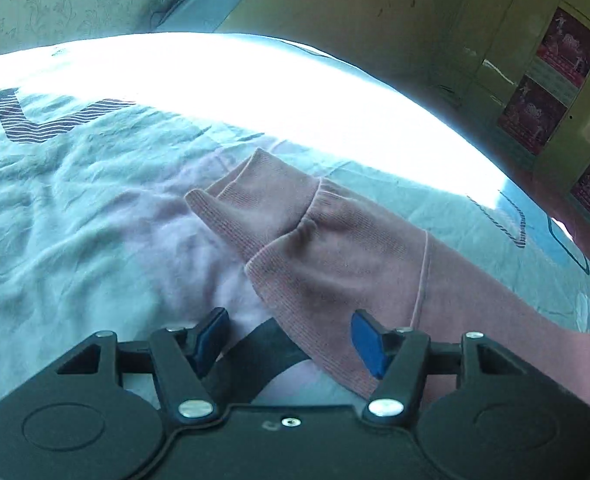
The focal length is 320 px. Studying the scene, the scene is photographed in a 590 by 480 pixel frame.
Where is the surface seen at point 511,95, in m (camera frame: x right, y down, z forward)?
(1.523, -1.012, 1.731)

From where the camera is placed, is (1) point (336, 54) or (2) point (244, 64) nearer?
(2) point (244, 64)

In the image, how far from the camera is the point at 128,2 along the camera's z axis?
0.474 m

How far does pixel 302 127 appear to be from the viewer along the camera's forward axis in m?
0.291

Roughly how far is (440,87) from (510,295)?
7.329ft

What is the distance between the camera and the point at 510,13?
1.420 meters

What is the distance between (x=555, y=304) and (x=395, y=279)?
0.753 feet

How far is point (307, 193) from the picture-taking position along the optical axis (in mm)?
220

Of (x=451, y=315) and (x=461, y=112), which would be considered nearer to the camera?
(x=451, y=315)

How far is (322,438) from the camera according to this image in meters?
0.052

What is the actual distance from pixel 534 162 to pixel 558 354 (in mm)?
2283

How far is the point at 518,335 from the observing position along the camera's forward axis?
20.8cm

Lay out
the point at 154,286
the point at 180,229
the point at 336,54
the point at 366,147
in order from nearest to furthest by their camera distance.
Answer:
the point at 154,286 < the point at 180,229 < the point at 366,147 < the point at 336,54

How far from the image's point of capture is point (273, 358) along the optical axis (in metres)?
0.143

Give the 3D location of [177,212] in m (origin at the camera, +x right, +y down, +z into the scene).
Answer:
(-0.068, -0.016, 0.178)

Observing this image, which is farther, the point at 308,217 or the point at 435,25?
the point at 435,25

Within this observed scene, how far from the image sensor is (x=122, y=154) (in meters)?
0.194

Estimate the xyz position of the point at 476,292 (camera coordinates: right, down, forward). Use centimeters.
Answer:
(14.3, 4.1, 22.3)

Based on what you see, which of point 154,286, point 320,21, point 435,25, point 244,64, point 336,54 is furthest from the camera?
point 435,25

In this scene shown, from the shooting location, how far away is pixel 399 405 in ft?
0.198

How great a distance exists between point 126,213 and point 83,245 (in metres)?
0.032

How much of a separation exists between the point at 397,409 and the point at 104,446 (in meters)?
0.059

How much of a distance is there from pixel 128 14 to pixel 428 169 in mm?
666
